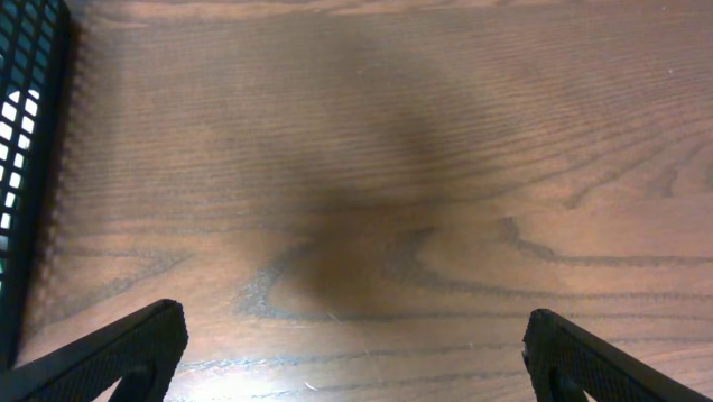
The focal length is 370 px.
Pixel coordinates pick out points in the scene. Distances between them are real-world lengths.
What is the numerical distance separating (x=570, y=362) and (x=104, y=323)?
24.1 centimetres

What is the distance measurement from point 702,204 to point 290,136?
301 millimetres

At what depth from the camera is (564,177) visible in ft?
0.862

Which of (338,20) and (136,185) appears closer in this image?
(136,185)

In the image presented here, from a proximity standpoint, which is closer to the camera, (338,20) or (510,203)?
(510,203)

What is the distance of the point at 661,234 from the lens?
255 millimetres

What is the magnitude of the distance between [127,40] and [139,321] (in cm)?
27.0

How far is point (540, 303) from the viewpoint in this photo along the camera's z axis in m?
0.235

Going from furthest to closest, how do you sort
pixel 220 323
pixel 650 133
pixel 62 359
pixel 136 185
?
pixel 650 133, pixel 136 185, pixel 220 323, pixel 62 359

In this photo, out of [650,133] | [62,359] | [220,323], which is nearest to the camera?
[62,359]

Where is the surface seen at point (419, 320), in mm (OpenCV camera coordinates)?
(39, 74, 227)

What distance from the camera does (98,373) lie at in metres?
0.066

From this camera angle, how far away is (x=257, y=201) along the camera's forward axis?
0.792 ft

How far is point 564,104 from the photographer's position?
0.281 m

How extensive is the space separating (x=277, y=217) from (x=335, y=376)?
104 millimetres

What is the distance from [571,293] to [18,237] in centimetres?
34.6

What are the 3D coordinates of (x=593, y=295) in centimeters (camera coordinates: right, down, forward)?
(15.6, 6.2, 23.9)

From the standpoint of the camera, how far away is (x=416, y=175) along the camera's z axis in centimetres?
25.5

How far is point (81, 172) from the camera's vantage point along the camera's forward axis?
238 millimetres

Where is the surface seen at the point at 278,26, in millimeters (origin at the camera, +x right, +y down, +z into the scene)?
(-61, -137, 284)

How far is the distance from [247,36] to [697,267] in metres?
0.363

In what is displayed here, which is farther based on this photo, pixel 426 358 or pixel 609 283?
pixel 609 283

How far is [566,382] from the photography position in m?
0.083
